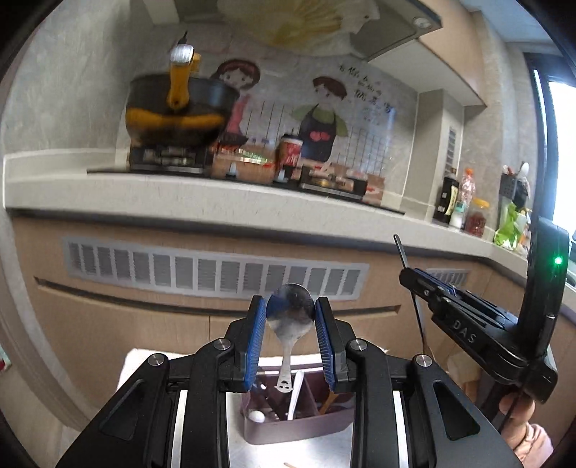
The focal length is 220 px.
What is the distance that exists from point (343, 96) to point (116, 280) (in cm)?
102.5

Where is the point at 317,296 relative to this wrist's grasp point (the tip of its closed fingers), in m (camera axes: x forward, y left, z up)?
(0.270, -0.054, -0.064)

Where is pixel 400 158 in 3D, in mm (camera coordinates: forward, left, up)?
(970, -575, 435)

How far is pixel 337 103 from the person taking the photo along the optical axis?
0.803 metres

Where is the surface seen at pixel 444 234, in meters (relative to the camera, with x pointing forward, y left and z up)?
(0.410, -0.351, 0.021)

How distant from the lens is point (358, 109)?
2.729 feet

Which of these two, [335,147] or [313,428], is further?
[335,147]

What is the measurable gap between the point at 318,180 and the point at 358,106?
54.6cm

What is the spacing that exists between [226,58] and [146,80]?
0.506 metres

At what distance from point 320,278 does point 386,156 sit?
85.5 centimetres

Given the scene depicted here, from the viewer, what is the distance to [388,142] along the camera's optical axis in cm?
92.4

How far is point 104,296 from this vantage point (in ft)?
0.996

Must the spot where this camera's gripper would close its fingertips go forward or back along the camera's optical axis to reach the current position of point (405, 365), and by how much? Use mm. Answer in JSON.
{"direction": "back", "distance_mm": 68}

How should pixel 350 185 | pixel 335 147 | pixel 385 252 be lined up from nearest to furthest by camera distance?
pixel 385 252
pixel 350 185
pixel 335 147

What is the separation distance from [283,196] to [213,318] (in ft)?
0.820

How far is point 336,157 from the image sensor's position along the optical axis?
0.893m

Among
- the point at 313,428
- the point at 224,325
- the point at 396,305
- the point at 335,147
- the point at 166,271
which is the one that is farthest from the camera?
the point at 335,147

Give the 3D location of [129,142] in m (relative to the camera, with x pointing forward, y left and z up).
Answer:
(0.639, 0.630, 0.398)

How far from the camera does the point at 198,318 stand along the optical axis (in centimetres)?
36.1

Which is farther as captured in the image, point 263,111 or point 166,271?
point 263,111

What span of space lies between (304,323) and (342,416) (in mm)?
240

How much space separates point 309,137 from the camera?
834mm

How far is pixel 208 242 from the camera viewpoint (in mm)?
316

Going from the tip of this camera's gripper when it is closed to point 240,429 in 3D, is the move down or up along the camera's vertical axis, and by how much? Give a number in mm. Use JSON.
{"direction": "down", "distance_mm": 255}

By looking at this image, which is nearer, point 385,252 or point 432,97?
point 385,252

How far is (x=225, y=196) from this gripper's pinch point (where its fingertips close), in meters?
0.192

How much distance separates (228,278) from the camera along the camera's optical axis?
34.3cm
